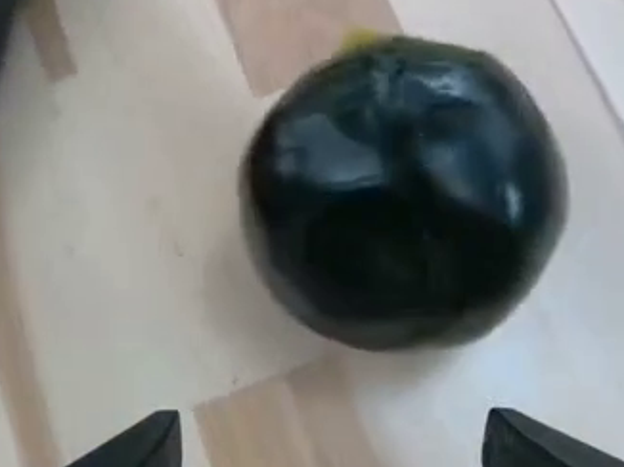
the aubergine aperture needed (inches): 2.4
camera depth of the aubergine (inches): 4.2
